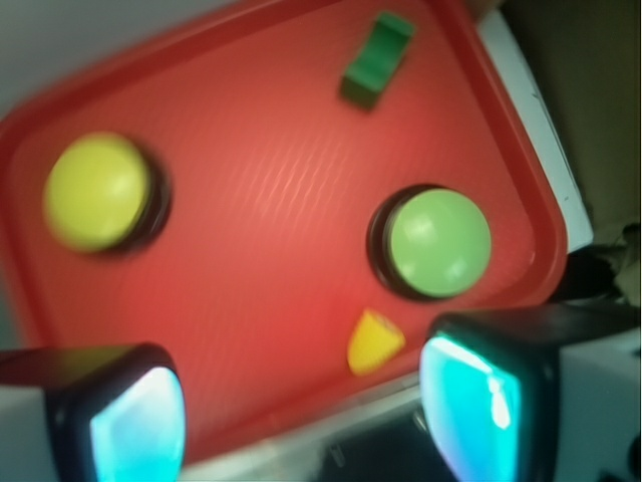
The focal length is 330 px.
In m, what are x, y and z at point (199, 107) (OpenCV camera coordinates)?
(-0.082, -0.107, 0.253)

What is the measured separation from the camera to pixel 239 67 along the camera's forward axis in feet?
0.84

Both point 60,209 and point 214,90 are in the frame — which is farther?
point 214,90

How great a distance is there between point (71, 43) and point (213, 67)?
0.13 metres

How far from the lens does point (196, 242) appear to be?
0.813 feet

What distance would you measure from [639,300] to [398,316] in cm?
19.9

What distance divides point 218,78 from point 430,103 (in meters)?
0.17

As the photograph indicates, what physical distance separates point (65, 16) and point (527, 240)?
1.412ft

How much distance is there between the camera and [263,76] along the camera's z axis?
25.6cm

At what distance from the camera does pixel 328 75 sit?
258mm

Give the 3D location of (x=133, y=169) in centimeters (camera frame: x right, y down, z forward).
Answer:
(-11.7, -5.2, 22.1)

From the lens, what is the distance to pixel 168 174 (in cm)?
25.0

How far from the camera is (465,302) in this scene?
25.4 centimetres

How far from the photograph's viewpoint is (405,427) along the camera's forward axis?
0.731 ft

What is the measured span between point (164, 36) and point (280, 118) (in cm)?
11.1

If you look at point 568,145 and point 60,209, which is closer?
point 60,209

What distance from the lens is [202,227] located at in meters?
0.25

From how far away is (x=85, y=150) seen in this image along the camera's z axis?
0.22 metres

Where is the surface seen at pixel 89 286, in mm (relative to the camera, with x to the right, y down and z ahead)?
(-163, 31, 244)

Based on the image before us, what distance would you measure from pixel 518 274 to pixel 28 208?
39.3cm
